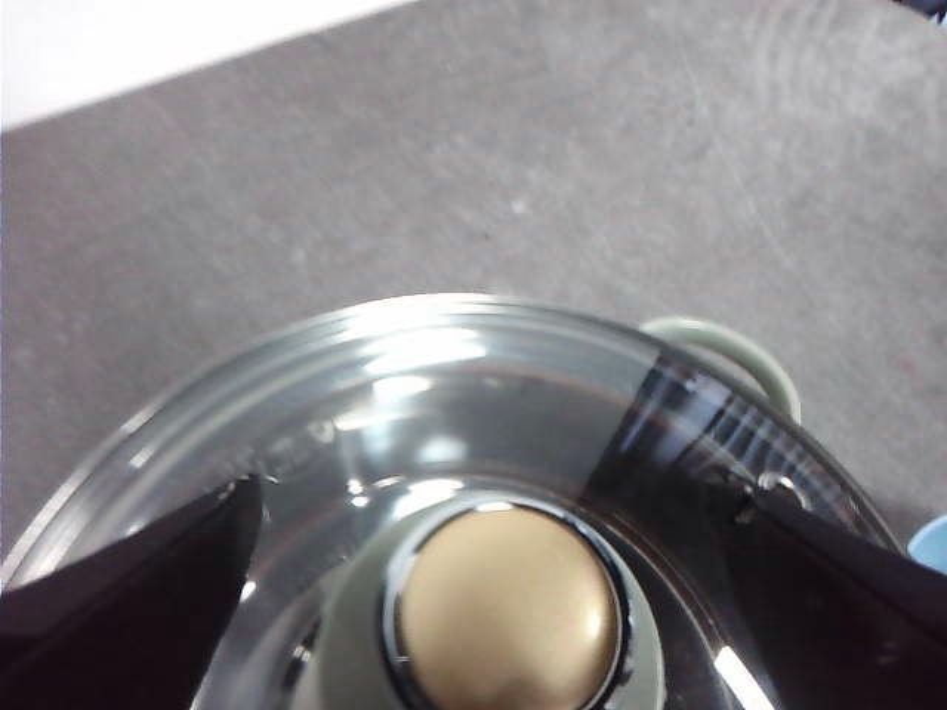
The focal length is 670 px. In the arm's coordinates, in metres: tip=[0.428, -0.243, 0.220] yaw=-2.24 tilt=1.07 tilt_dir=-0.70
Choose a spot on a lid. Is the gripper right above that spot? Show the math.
Lid: pixel (446, 372)
Spot straight below the gripper: (488, 532)
Gap right in the picture ≈ -0.011 m
Gap up in the picture ≈ 0.083 m
Picture right, in the arm's axes = (cos(yaw), sin(yaw)) = (cos(-2.24), sin(-2.24)) = (-0.620, -0.784)
Picture up, in the arm's axes = (-sin(yaw), cos(yaw)) = (0.784, -0.620)
Move = gap right * picture right + gap up * picture up = -0.011 * (-0.620, -0.784) + 0.083 * (0.784, -0.620) = (0.072, -0.043) m
Target = tip + move = (0.428, -0.243) + (0.072, -0.043) = (0.500, -0.286) m
Distance to move = sqrt(0.072^2 + (-0.043)^2) = 0.084 m
Lined up (within 0.02 m)? 0.084 >= 0.02, so no
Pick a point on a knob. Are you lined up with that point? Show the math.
Knob: pixel (506, 610)
Spot straight below the gripper: (488, 532)
Gap right in the picture ≈ 0.003 m
Gap up in the picture ≈ -0.015 m
Picture right, in the arm's axes = (cos(yaw), sin(yaw)) = (cos(-2.24), sin(-2.24)) = (-0.620, -0.784)
Picture up, in the arm's axes = (-sin(yaw), cos(yaw)) = (0.784, -0.620)
Move = gap right * picture right + gap up * picture up = 0.003 * (-0.620, -0.784) + (-0.015) * (0.784, -0.620) = (-0.014, 0.007) m
Target = tip + move = (0.428, -0.243) + (-0.014, 0.007) = (0.414, -0.236) m
Distance to move = sqrt((-0.014)^2 + 0.007^2) = 0.016 m
Lined up (within 0.02 m)? 0.016 < 0.02, so yes
